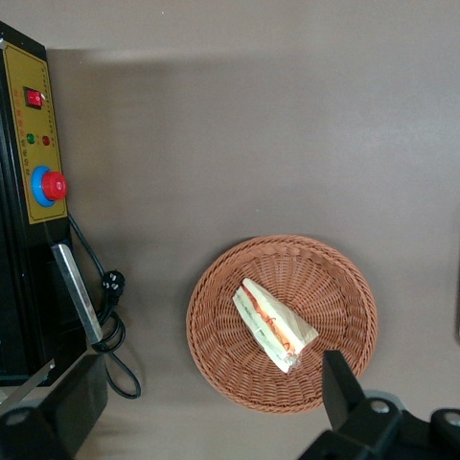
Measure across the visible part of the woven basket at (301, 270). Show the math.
Real size ≈ 29.0 cm
Opposite edges: (206, 378), (354, 267)
Apparent size = √((354 − 206)² + (378 − 267)²) = 185 px
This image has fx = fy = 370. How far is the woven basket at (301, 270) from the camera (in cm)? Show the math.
Depth = focal length × real size ÷ apparent size = 370 × 29.0 ÷ 185 = 58.0 cm
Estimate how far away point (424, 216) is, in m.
0.592
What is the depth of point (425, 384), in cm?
64.2
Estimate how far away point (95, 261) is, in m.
0.606
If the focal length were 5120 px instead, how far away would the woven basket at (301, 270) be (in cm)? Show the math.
Depth = focal length × real size ÷ apparent size = 5120 × 29.0 ÷ 185 = 802.6 cm
